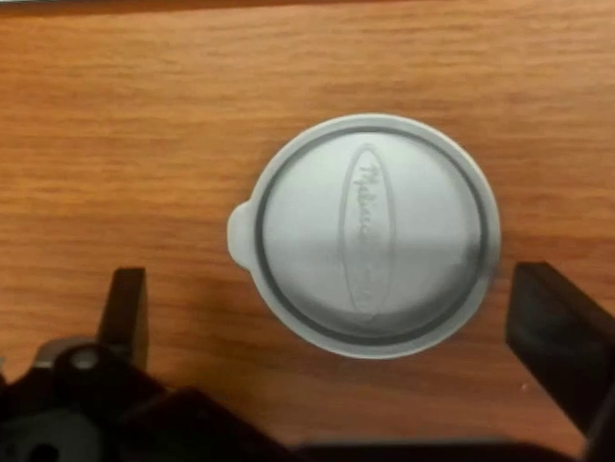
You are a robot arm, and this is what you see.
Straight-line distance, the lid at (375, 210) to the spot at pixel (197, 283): 5.6 centimeters.
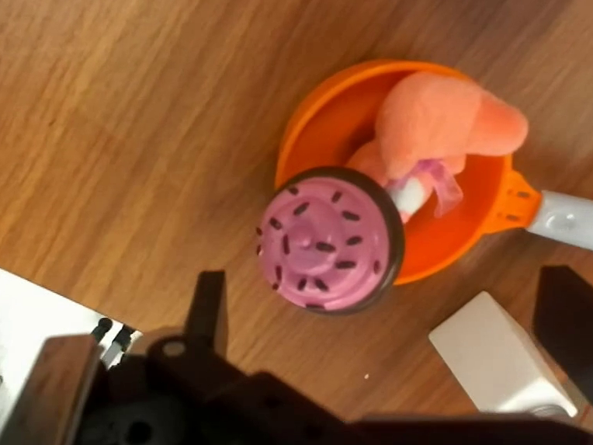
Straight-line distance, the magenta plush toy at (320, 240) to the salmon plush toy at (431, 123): 5.2 centimeters.
